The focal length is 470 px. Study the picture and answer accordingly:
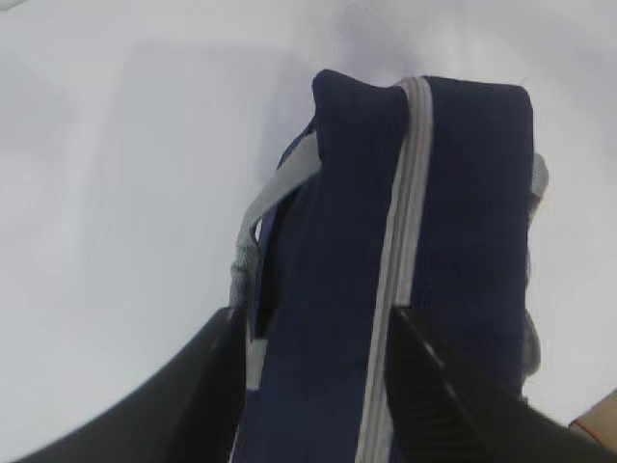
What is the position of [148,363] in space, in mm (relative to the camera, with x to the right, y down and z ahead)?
(-131, 122, 394)

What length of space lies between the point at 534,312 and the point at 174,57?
39.6cm

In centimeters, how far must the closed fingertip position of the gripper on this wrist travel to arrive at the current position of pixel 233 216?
30.5

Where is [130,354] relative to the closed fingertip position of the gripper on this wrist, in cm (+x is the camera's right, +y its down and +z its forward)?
(-14.9, 8.3, 27.4)

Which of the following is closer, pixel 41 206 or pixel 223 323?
pixel 223 323

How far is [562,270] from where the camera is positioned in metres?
0.425

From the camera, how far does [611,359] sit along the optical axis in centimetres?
41.4

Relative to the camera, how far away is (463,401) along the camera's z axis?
7.6 centimetres

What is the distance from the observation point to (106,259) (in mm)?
407

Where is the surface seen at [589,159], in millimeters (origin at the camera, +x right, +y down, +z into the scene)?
(261, -52, 445)

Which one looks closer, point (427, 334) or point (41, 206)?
point (427, 334)

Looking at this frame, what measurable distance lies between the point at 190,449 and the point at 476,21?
48.7 cm

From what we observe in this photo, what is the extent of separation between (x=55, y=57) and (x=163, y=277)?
8.92 inches

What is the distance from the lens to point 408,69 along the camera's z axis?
44.9cm

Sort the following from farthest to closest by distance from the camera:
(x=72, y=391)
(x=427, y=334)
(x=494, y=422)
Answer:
(x=72, y=391), (x=427, y=334), (x=494, y=422)

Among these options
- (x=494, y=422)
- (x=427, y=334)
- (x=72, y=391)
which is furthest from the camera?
(x=72, y=391)

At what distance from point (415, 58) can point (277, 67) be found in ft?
0.432

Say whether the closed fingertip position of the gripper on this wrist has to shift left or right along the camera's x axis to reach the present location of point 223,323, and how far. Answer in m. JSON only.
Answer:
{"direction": "left", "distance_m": 0.021}

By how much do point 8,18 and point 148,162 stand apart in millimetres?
192

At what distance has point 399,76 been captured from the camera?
0.447 metres

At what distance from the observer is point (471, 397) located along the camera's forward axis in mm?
78

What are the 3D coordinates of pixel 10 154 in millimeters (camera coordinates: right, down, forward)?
(-261, -53, 420)

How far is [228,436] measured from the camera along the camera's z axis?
100 mm

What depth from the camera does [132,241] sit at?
41.1 cm

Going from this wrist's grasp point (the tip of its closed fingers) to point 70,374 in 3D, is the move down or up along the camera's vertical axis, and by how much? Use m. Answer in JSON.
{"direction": "down", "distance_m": 0.098}

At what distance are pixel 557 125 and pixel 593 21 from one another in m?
0.119

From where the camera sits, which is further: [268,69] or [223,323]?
[268,69]
